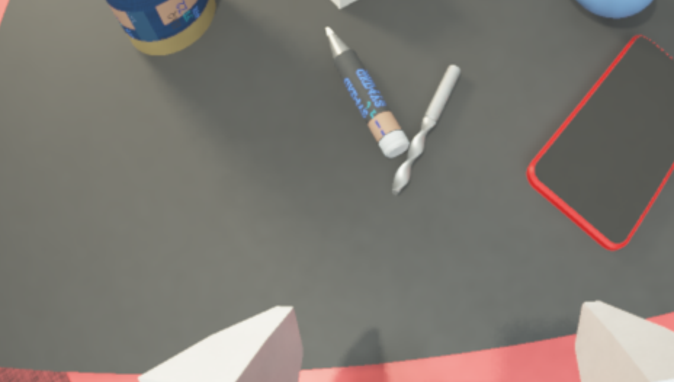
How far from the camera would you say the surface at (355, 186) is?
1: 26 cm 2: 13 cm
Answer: 1
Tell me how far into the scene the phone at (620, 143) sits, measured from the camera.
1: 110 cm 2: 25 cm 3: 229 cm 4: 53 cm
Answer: 2
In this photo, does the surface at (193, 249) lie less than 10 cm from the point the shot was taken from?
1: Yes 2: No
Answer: 2
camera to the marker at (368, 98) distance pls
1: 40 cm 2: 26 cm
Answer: 2
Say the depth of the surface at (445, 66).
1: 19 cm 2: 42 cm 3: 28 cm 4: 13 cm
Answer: 3
